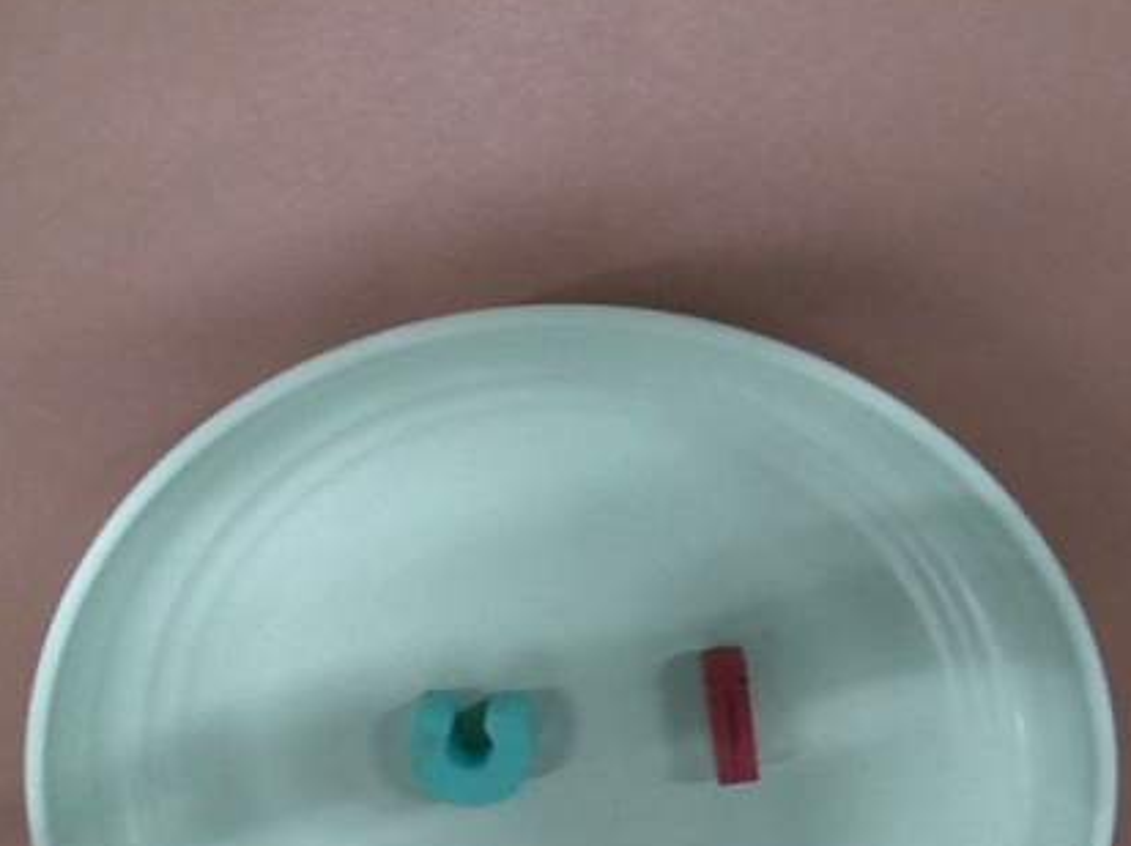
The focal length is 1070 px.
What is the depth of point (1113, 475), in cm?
19.6
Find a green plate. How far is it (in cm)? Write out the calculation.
Location: (256, 568)
Edges: (26, 750), (1115, 750)
Size in the image = 1115 - 26 = 1089 px
True size ≈ 19.0 cm
Distance from the camera = focal length · true size / size in the image = 1070 · 19.0 / 1089 = 18.7 cm
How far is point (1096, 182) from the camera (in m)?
0.179
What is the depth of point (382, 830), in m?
0.214
